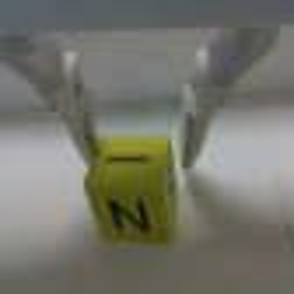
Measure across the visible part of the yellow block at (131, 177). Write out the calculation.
Real span ≈ 4.3 cm
Edge pixels: (131, 138), (131, 236)
Span in pixels = 236 - 138 = 98 px
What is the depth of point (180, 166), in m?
0.198
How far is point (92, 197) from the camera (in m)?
0.151
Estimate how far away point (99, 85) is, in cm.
24.4
